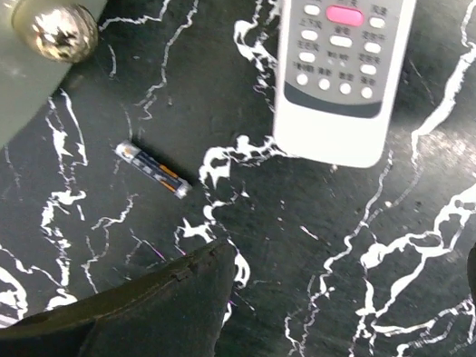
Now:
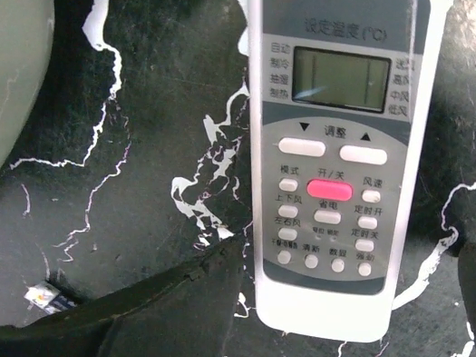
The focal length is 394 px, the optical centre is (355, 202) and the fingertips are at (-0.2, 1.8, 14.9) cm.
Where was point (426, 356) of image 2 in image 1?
[455, 180]
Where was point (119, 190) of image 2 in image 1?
[190, 40]
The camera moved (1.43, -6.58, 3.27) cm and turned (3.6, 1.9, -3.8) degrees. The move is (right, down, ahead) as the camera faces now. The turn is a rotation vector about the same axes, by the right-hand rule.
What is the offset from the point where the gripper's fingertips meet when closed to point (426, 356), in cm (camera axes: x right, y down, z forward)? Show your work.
Match in image 1: (455, 180)
Lens distortion: small
Without the rotation = (455, 180) rotated by (-3.6, -1.9, 3.8) degrees = (442, 211)
Shift in y = 211 - 356 = -145 px
Pixels from centre = 211 - 202 = 9 px
Depth = (focal length · move down - pixels from centre · move ahead) / shift = (394 · (-6.58) - 9 · 3.27) / (-145) = (-2592.52 - 29.43) / (-145) = -2621.95 / (-145) = 18.1 cm
Right of the camera = (x - centre x) · depth / focal length = (426 - 355) · 18.1 / 394 = 3.3 cm
Down from the camera = (y - centre y) · depth / focal length = (356 - 202) · 18.1 / 394 = 7.1 cm
From the fingertips = (right, down, depth) - fingertips = (3.3, 7.1, 18.1) - (-0.2, 1.8, 14.9) = (3.5, 5.3, 3.2) cm
Between the fingers? no
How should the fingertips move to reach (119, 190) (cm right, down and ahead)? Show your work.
Match in image 1: (190, 40)
Lens distortion: small
Without the rotation = (190, 40) rotated by (-3.6, -1.9, 3.8) degrees = (189, 55)
Shift in y = 55 - 190 = -135 px
Pixels from centre = 55 - 202 = -147 px
Depth = (focal length · move down - pixels from centre · move ahead) / shift = (394 · (-6.58) - (-147) · 3.27) / (-135) = (-2592.52 - (-480.69)) / (-135) = -2111.83 / (-135) = 15.6 cm
Right of the camera ≈ -9.5 cm
Down from the camera ≈ -0.5 cm
From the fingertips = (right, down, depth) - fingertips = (-9.5, -0.5, 15.6) - (-0.2, 1.8, 14.9) = (-9.3, -2.3, 0.7) cm
Between the fingers? no
